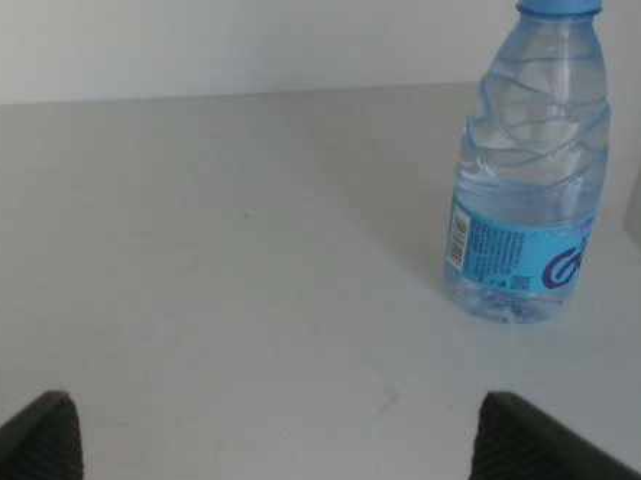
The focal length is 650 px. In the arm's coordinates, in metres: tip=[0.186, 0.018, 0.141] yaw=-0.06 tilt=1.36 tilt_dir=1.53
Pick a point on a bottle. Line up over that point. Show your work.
Bottle: pixel (531, 164)
Where the gripper would land: below the image
Error right in the image ≈ 0.115 m
Error up in the image ≈ 0.181 m
Image right, in the arm's axes = (cos(yaw), sin(yaw)) = (cos(-0.06), sin(-0.06)) = (0.998, -0.060)
Image up, in the arm's axes = (-sin(yaw), cos(yaw)) = (0.060, 0.998)
Move = error right * image right + error up * image up = 0.115 * (0.998, -0.060) + 0.181 * (0.060, 0.998) = (0.126, 0.174) m
Target = tip + move = (0.186, 0.018) + (0.126, 0.174) = (0.312, 0.192) m
Length of the move = sqrt(0.126^2 + 0.174^2) = 0.215 m
Lined up already (within 0.02 m)? 0.215 >= 0.02, so no
